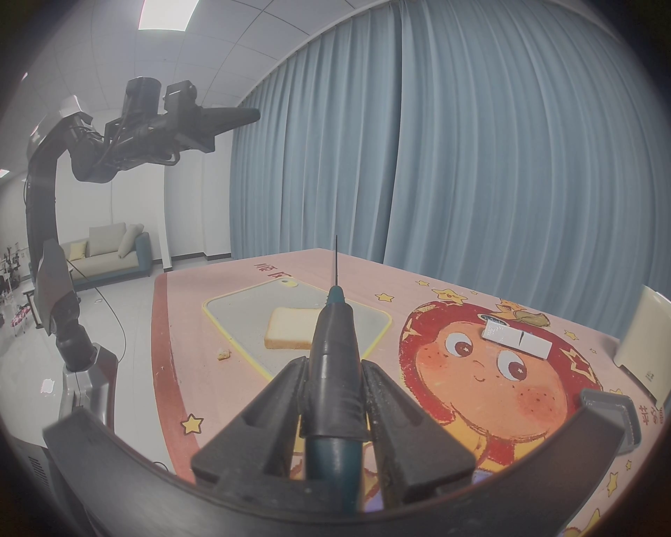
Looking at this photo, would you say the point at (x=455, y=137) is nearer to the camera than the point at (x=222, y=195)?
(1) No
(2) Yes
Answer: 2
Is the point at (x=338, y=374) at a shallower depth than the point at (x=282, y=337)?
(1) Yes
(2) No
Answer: 1
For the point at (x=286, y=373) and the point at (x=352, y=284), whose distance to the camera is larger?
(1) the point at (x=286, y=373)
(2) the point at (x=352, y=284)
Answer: 2
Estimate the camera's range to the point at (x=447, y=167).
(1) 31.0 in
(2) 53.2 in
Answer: 1
